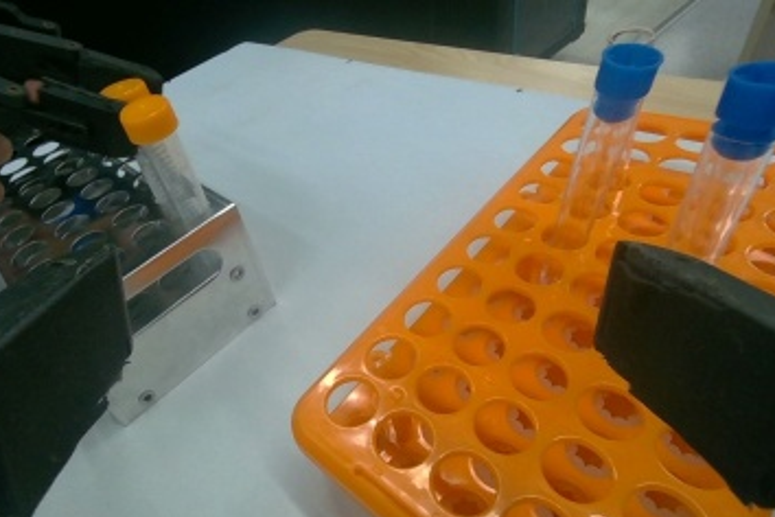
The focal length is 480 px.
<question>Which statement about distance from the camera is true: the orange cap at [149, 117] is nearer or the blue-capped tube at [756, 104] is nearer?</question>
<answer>The blue-capped tube is nearer.</answer>
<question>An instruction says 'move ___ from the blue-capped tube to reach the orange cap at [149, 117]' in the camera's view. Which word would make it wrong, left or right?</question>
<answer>Right.</answer>
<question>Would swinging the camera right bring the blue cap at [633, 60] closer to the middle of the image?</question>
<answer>Yes.</answer>
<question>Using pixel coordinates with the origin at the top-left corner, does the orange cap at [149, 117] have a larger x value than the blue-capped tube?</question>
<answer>No.</answer>
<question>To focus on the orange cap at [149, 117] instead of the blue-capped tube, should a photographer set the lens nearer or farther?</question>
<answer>Farther.</answer>
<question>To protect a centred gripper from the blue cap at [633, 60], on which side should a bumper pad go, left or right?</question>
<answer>Right.</answer>
